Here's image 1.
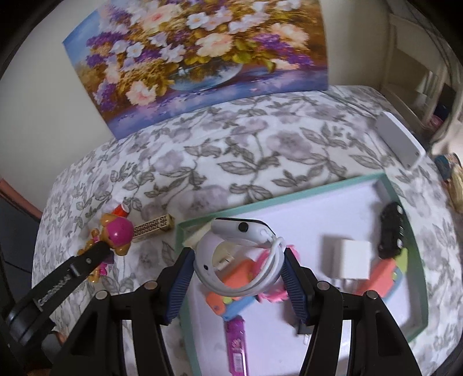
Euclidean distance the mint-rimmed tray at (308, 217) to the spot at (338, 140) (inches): 6.3
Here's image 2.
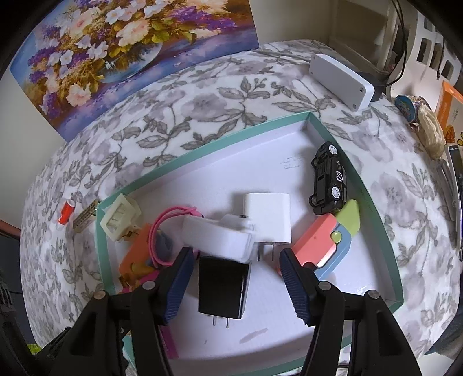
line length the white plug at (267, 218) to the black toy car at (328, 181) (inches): 2.5
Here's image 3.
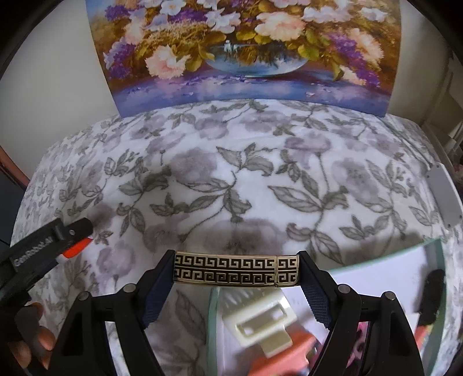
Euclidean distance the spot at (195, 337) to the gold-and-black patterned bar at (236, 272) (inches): 3.9
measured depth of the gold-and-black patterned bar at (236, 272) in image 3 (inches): 4.0
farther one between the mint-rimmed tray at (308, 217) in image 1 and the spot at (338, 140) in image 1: spot at (338, 140) in image 1
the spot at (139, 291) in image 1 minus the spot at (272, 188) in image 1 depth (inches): -6.8
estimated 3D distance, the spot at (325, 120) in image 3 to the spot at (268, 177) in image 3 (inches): 6.2
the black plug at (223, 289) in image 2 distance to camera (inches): 5.0
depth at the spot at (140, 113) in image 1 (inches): 14.3
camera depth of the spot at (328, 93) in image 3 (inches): 9.7
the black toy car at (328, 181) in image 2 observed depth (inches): 5.5
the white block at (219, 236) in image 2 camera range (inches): 4.5
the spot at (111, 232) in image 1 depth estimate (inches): 5.6
